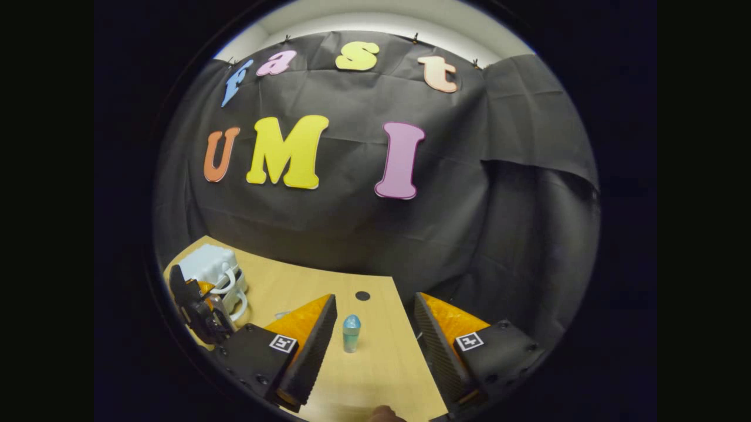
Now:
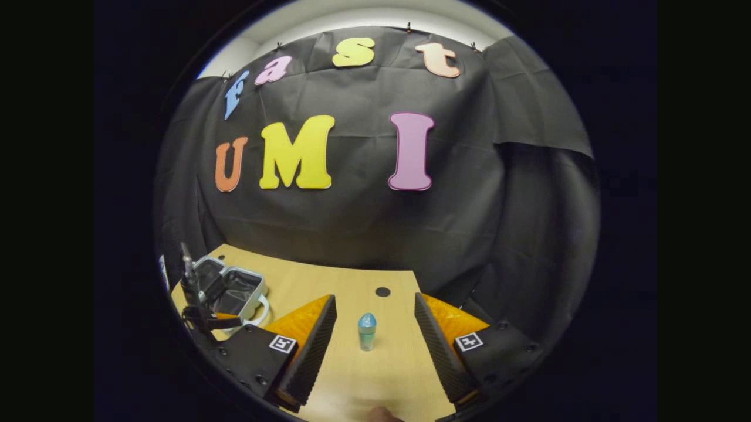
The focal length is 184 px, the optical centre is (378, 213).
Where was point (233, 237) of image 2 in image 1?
[216, 230]
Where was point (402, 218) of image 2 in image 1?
[385, 224]
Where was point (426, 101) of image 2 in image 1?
[421, 113]
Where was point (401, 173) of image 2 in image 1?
[388, 180]
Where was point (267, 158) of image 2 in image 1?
[257, 152]
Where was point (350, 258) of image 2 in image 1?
[330, 261]
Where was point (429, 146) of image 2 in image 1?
[417, 157]
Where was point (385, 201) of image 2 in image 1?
[370, 207]
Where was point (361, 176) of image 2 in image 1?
[349, 180]
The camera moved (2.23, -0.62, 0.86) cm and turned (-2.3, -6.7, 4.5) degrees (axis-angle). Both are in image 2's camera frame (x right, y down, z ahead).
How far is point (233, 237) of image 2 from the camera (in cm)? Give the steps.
Same point in image 1: (216, 230)
Lens distortion: too large to triangulate
Depth by eye: about 79.3 cm
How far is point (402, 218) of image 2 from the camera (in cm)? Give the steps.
Same point in image 1: (385, 224)
Lens distortion: small
With the camera's turn undone = (385, 224) rotated by (2.3, 6.7, -4.5) degrees = (407, 215)
Disparity in x = 407 - 402 = 5 px, too small to triangulate
Depth by eye: about 69.6 cm
